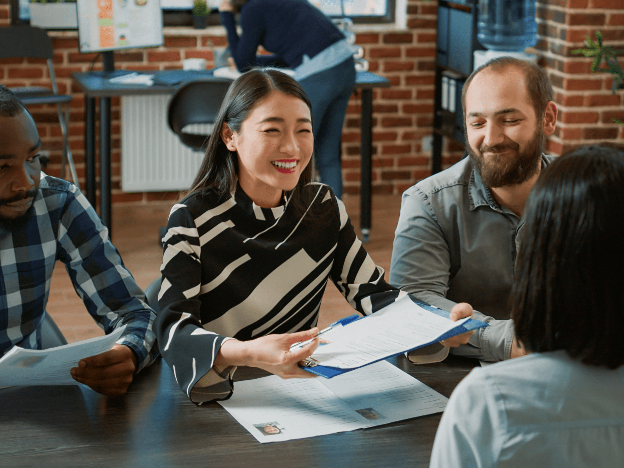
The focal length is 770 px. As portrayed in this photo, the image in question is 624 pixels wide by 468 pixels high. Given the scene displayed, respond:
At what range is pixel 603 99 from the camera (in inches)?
145

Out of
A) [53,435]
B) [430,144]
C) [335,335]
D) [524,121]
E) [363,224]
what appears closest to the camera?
[53,435]

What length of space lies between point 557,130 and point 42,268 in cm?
287

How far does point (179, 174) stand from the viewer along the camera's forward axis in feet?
15.5

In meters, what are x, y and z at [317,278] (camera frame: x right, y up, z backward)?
(0.01, -0.09, -1.55)

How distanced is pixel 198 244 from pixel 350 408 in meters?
0.45

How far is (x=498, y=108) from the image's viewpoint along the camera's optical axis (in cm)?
160

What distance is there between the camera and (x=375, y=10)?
4990 millimetres

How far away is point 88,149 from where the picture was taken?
3854 mm

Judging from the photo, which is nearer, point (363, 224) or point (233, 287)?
point (233, 287)

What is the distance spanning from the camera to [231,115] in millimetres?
1489

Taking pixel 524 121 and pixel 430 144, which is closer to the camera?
pixel 524 121

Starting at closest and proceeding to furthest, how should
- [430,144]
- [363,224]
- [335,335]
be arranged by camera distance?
[335,335] < [363,224] < [430,144]

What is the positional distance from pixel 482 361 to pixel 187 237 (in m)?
0.57

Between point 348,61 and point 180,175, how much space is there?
4.95 ft

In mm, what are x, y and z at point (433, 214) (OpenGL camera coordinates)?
(260, 42, -1639)

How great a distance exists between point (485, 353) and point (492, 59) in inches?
26.8

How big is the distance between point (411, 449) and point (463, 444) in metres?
0.33

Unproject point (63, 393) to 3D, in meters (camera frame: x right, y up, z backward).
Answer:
(-0.39, -0.25, -1.20)

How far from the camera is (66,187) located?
5.01 ft

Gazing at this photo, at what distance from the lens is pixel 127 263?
3.79m

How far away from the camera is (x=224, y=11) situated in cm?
379

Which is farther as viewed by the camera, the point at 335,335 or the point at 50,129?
the point at 50,129
